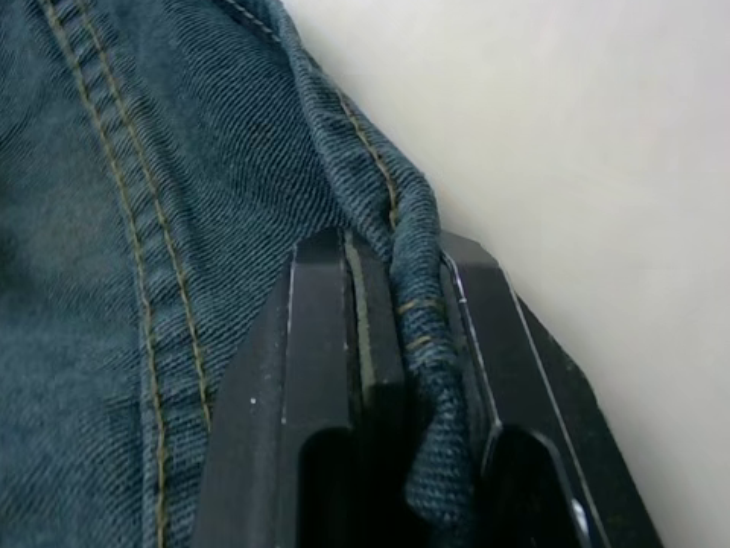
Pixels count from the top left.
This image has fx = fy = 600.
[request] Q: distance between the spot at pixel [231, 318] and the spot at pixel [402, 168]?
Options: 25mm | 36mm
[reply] 36mm
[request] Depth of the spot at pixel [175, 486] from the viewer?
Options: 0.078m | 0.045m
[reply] 0.078m
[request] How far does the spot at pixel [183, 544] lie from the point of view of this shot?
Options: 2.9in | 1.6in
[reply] 2.9in
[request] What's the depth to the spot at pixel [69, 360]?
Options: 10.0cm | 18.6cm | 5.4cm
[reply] 10.0cm
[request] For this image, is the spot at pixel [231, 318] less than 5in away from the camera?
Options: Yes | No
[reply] Yes
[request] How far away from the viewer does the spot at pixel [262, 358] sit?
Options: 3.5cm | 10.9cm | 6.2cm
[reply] 6.2cm
